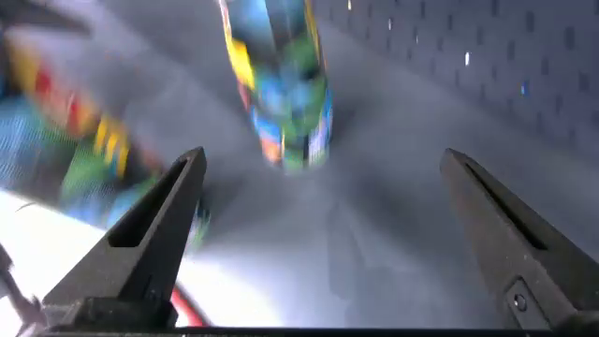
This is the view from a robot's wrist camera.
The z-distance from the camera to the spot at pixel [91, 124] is 170 millimetres.
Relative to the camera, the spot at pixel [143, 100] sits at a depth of 311 millimetres.
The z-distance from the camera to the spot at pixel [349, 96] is 283 millimetres.
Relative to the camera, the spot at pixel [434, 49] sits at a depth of 270 millimetres.
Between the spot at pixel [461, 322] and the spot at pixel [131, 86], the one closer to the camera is the spot at pixel [461, 322].
